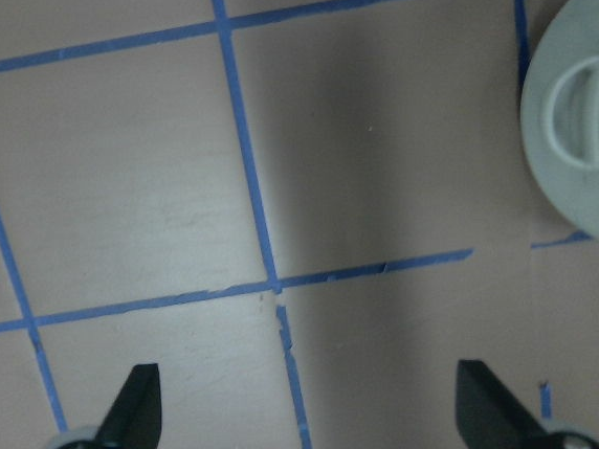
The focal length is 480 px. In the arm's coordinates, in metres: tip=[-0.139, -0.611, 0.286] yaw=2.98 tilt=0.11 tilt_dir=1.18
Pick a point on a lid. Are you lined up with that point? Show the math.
Lid: at (560, 93)
Where the gripper would land: (288, 195)
Offset right in the image: about 0.210 m
Offset up in the image: about 0.089 m
Image right, in the arm's axes = (cos(yaw), sin(yaw)) = (cos(2.98), sin(2.98)) = (-0.987, 0.161)
Image up, in the arm's axes = (-sin(yaw), cos(yaw)) = (-0.161, -0.987)
Move = offset right * image right + offset up * image up = 0.210 * (-0.987, 0.161) + 0.089 * (-0.161, -0.987) = (-0.222, -0.054) m
Target = tip + move = (-0.139, -0.611) + (-0.222, -0.054) = (-0.361, -0.665) m
Length of the move = sqrt((-0.222)^2 + (-0.054)^2) = 0.228 m
Lined up (within 0.02 m)? 0.228 >= 0.02, so no
